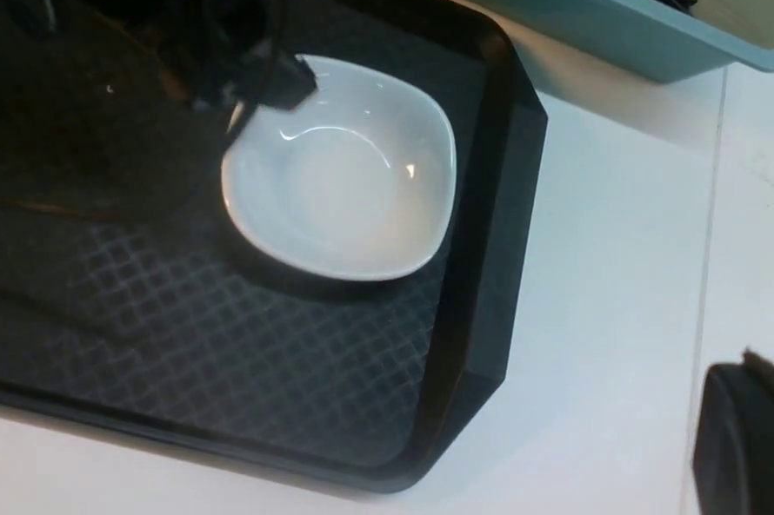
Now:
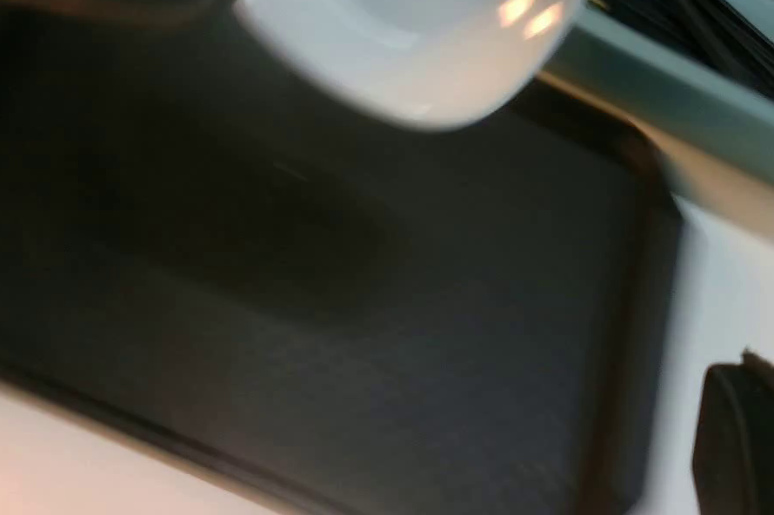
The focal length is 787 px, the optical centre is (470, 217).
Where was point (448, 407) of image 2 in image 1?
[307, 321]
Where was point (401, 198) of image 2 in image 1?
hidden
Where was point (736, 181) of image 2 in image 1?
[589, 66]
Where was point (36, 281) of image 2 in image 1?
out of view
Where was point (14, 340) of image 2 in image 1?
out of view
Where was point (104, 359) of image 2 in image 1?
out of view
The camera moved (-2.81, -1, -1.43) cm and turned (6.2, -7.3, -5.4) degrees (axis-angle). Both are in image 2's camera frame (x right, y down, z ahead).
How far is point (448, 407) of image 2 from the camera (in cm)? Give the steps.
Match in image 1: (307, 321)
Lens distortion: small
Corrected for the turn = (307, 321) rotated by (-6.2, 7.3, 5.4) degrees = (394, 395)
Parallax in x = 394 - 448 = -54 px
Pixels from centre = 394 - 470 = -76 px
Depth = (focal length · move right - pixels from centre · move ahead) / parallax = (787 · (-2.81) - (-76) · (-1.43)) / (-54) = (-2211.47 - 108.68) / (-54) = -2320.15 / (-54) = 43.0 cm
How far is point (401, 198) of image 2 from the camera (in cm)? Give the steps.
Match in image 1: hidden, so can't triangulate
Depth by eye ≈ 48.0 cm
